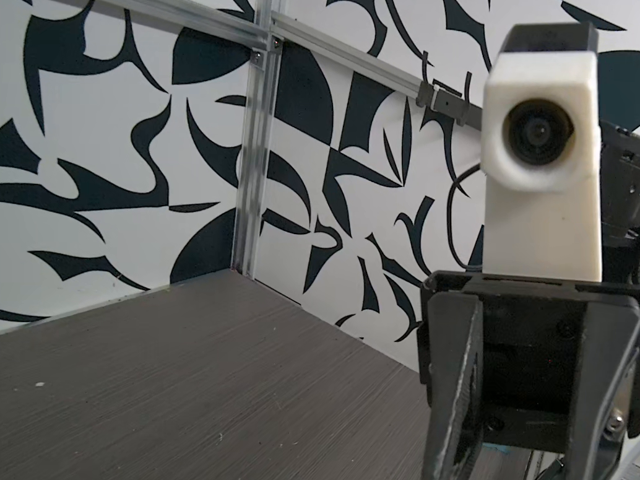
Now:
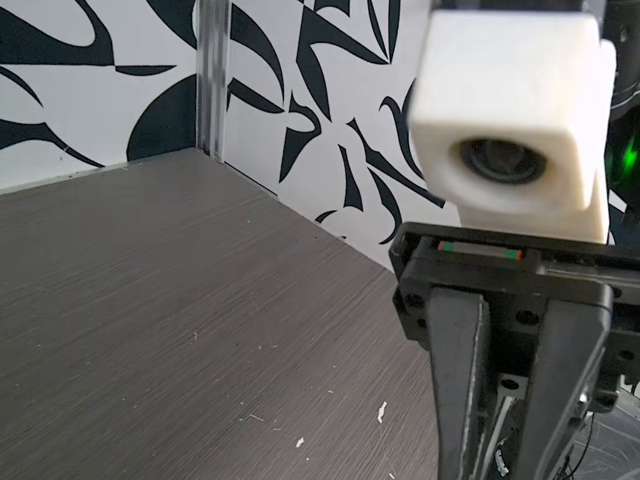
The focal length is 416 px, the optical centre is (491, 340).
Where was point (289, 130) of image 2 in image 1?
[313, 248]
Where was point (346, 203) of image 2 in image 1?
[364, 306]
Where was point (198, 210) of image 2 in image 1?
[230, 322]
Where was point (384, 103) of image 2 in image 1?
[398, 218]
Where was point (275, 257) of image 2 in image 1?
[298, 359]
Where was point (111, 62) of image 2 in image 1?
[166, 203]
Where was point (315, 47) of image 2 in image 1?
[339, 178]
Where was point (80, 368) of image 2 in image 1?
[111, 473]
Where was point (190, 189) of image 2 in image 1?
[223, 303]
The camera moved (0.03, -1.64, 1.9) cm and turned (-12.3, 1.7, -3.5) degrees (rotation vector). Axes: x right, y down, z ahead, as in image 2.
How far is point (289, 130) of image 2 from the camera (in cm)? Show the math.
In image 1: (313, 248)
Lens distortion: small, but non-square pixels can throw off triangulation
Estimated depth ≈ 78.4 cm
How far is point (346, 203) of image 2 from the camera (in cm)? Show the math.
In image 1: (364, 306)
Lens distortion: small, but non-square pixels can throw off triangulation
Estimated depth ≈ 82.9 cm
